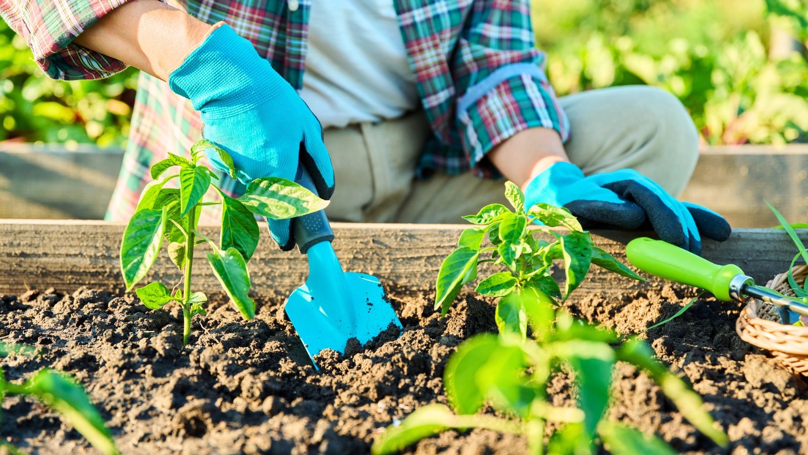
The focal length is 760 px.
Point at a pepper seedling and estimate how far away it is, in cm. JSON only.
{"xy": [185, 235], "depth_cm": 65.1}
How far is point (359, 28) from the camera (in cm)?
96.6
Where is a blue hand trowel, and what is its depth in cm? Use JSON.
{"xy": [332, 291], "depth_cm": 71.8}
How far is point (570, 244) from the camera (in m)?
0.64
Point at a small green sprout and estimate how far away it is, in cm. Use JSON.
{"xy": [520, 259], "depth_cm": 65.5}
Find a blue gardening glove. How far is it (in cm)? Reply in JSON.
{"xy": [254, 118], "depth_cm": 69.1}
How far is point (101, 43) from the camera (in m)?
0.73
